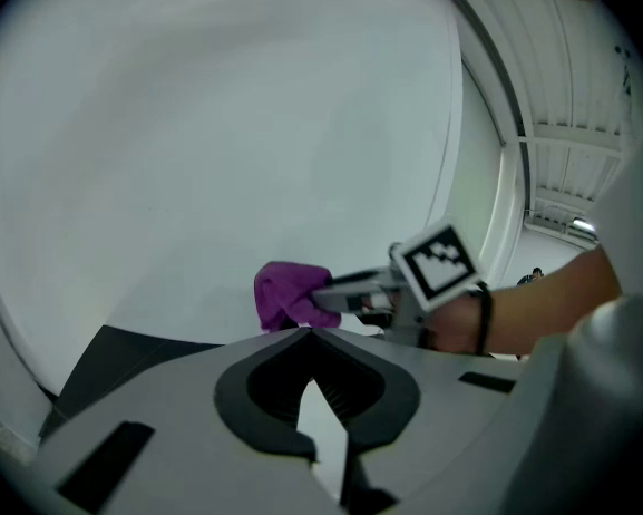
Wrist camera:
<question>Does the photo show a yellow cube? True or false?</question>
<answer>false</answer>
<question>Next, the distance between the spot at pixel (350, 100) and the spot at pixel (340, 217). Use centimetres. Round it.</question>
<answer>25</answer>
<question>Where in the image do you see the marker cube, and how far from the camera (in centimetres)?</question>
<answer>(436, 261), 13 cm</answer>
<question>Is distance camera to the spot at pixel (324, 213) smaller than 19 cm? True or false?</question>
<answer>false</answer>
